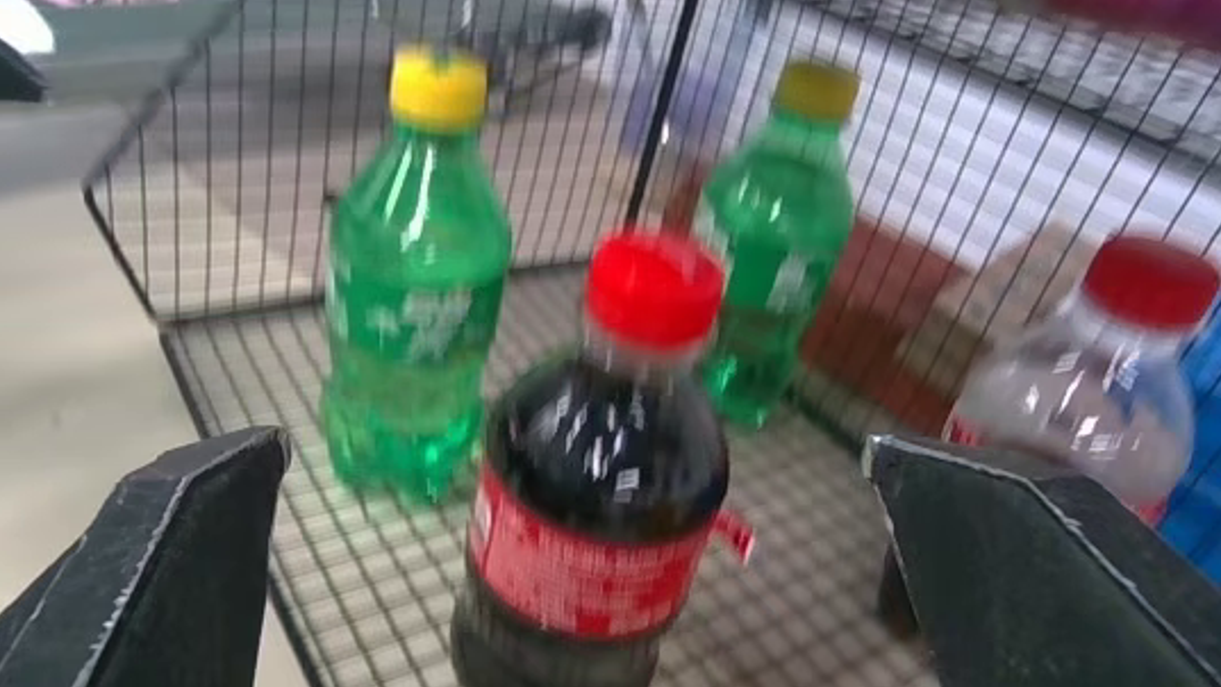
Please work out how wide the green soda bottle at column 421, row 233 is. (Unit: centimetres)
5.6 cm
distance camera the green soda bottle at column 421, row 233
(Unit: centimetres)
27.7 cm
